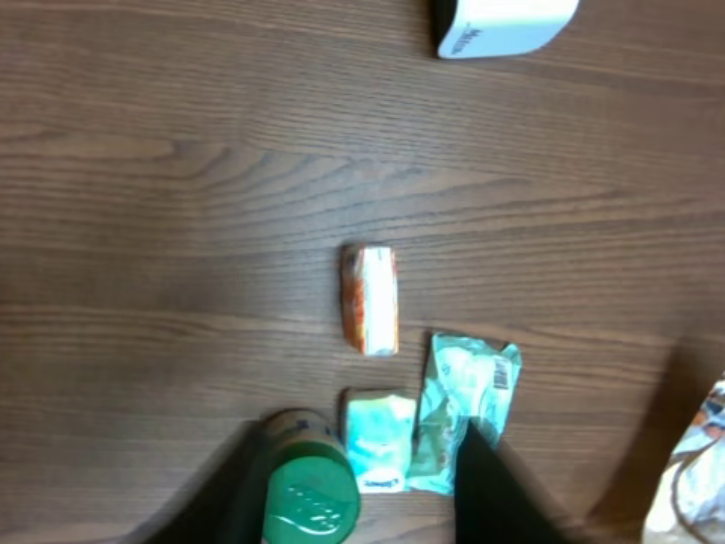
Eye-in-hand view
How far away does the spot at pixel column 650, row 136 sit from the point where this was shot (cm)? 42.8 cm.
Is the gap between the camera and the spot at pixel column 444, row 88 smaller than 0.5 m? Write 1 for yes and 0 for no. 1
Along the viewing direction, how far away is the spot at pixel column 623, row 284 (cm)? 43.2 cm.
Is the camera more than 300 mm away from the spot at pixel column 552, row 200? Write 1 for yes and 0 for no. 1
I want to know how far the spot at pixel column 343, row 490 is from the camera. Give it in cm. 30.0 cm.
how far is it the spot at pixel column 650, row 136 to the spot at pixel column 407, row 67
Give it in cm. 22.0 cm.
